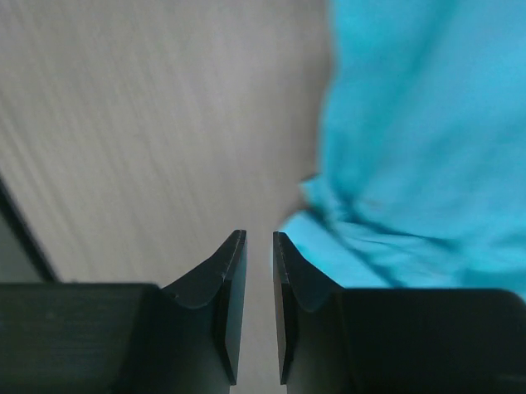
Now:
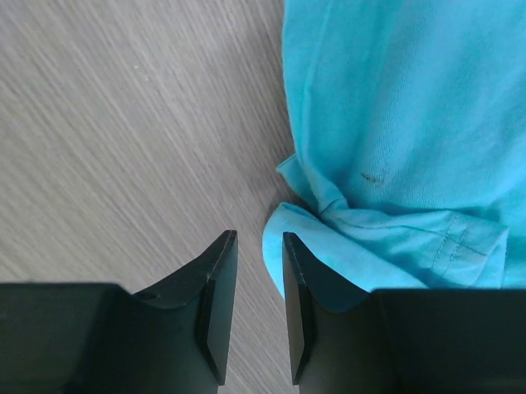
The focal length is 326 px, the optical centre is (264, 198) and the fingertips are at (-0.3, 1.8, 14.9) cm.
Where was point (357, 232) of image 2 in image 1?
[352, 242]
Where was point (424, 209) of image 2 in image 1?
[406, 233]
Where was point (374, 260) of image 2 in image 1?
[361, 267]
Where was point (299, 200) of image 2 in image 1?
[311, 210]
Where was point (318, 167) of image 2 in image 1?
[332, 188]
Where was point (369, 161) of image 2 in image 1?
[373, 191]
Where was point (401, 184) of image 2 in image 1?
[393, 212]
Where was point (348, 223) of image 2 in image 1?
[347, 233]
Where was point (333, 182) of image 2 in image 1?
[342, 200]
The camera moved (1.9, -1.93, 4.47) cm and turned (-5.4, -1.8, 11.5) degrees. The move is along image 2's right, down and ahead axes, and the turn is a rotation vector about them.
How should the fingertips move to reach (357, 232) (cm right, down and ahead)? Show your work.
In image 1: (352, 242)
Lens distortion: small
With the camera's turn undone = (352, 242) rotated by (5.4, 1.8, -11.5) degrees = (366, 192)
Parallax in y = 192 - 232 = -40 px
Pixels from centre = 192 - 198 = -6 px
Depth = (focal length · move down - pixels from centre · move ahead) / parallax = (326 · (-1.93) - (-6) · 4.47) / (-40) = (-629.18 - (-26.82)) / (-40) = -602.36 / (-40) = 15.1 cm
Right of the camera = (x - centre x) · depth / focal length = (357 - 264) · 15.1 / 326 = 4.3 cm
Down from the camera = (y - centre y) · depth / focal length = (232 - 198) · 15.1 / 326 = 1.6 cm
From the fingertips = (right, down, depth) - fingertips = (4.3, 1.6, 15.1) - (-0.3, 1.8, 14.9) = (4.6, -0.2, 0.2) cm
Is that point where the fingertips would close? maybe
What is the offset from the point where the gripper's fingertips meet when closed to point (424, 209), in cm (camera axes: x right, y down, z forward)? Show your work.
In image 1: (406, 233)
Lens distortion: small
With the camera's turn undone = (406, 233) rotated by (5.4, 1.8, -11.5) degrees = (419, 172)
Parallax in y = 172 - 209 = -37 px
Pixels from centre = 172 - 198 = -26 px
Depth = (focal length · move down - pixels from centre · move ahead) / parallax = (326 · (-1.93) - (-26) · 4.47) / (-37) = (-629.18 - (-116.22)) / (-37) = -512.96 / (-37) = 13.9 cm
Right of the camera = (x - centre x) · depth / focal length = (424 - 264) · 13.9 / 326 = 6.8 cm
Down from the camera = (y - centre y) · depth / focal length = (209 - 198) · 13.9 / 326 = 0.5 cm
From the fingertips = (right, down, depth) - fingertips = (6.8, 0.5, 13.9) - (-0.3, 1.8, 14.9) = (7.1, -1.3, -1.0) cm
Is that point where the fingertips would close? no
